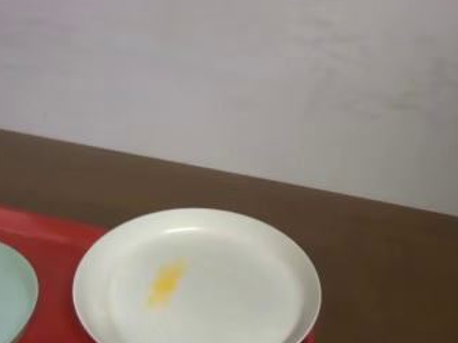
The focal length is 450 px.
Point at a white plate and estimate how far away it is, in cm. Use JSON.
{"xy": [196, 293], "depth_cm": 36.3}
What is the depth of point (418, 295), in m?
0.44
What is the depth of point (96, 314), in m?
0.32
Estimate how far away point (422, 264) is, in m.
0.49
